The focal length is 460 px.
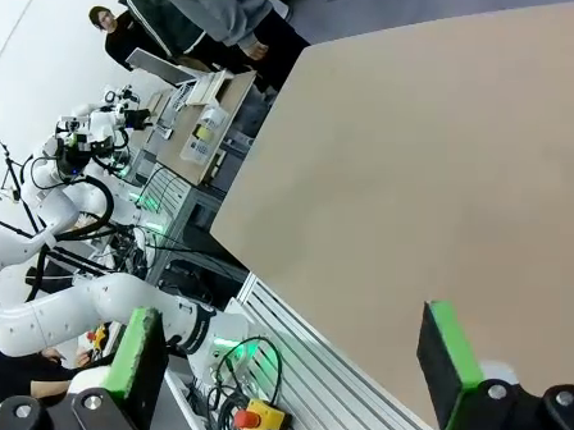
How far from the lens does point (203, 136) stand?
2.133 meters

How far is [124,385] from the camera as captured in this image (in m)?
0.107

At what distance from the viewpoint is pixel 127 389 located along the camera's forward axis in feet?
0.351

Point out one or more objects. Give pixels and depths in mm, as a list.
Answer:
- ribbed metal rail (338,401): 806 mm

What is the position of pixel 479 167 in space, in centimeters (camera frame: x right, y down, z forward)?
(25.8, -6.2, 58.1)

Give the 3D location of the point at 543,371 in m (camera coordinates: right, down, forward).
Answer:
(0.258, 0.160, 0.399)

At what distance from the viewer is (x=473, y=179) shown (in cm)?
58.3

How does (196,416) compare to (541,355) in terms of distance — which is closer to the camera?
(541,355)

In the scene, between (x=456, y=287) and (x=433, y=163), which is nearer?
(x=456, y=287)

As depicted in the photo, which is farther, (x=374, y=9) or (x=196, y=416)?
(x=374, y=9)

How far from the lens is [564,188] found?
46.1 centimetres

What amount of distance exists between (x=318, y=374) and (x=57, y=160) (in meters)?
0.838

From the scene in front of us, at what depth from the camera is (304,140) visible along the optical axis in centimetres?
103.0

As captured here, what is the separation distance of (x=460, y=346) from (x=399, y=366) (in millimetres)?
485

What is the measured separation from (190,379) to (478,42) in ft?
3.673

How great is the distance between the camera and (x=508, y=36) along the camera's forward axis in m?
0.620

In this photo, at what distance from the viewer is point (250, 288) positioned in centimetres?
124.1

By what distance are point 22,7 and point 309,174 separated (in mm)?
3494
